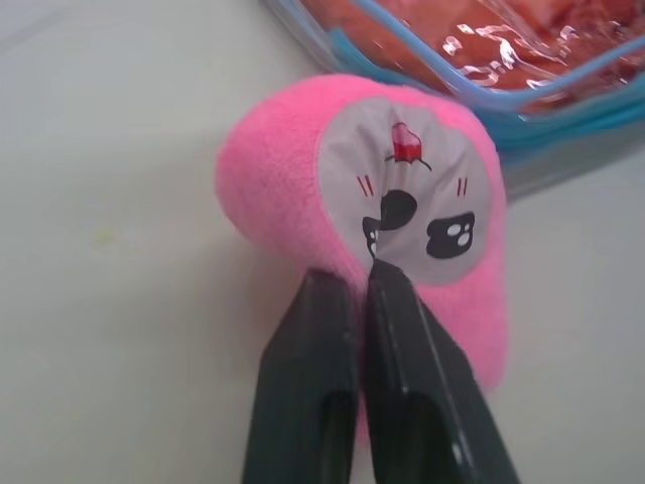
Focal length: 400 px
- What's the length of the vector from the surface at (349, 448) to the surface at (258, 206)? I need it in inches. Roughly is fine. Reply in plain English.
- The surface at (349, 448) and the surface at (258, 206) sit about 2 in from each other.
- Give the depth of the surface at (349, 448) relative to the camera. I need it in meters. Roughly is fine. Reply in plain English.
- The surface at (349, 448) has a depth from the camera of 0.06 m.
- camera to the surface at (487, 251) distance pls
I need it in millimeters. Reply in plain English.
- The distance from the camera to the surface at (487, 251) is 117 mm.
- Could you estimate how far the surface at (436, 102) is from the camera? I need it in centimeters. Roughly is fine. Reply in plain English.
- The z-distance from the camera to the surface at (436, 102) is 11 cm.
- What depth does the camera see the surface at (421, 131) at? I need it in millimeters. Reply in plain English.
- The distance from the camera to the surface at (421, 131) is 104 mm.
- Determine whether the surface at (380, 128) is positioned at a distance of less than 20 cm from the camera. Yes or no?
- Yes.
